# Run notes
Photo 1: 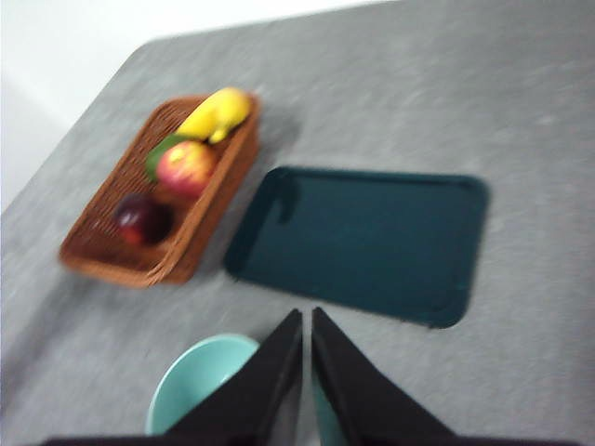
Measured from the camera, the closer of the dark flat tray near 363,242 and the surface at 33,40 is the dark flat tray near 363,242.
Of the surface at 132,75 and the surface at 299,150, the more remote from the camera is the surface at 132,75.
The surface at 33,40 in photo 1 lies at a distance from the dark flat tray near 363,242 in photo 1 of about 32 inches.
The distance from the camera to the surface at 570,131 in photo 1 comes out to 16 inches.
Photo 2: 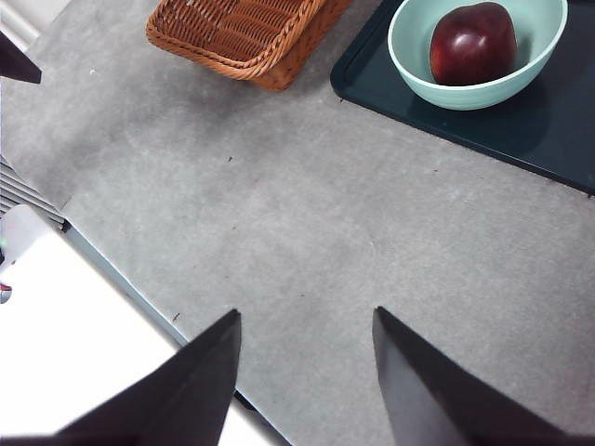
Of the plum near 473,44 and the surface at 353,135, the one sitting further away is the surface at 353,135.
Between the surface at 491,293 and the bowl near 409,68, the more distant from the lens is the bowl near 409,68.
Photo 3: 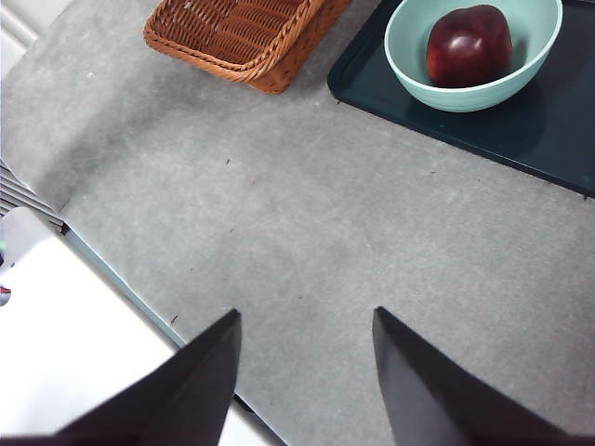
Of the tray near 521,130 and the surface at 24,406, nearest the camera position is the tray near 521,130.
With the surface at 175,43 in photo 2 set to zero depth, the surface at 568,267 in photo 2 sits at -6 inches.
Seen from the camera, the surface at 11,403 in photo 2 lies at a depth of 15 inches.
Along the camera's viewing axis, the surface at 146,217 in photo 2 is 17 inches out.
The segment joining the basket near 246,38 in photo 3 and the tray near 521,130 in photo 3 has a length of 12 inches.
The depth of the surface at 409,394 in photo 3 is 4 inches.
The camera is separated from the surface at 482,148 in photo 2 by 13 inches.
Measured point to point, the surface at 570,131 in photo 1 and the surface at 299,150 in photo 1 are 12 inches apart.
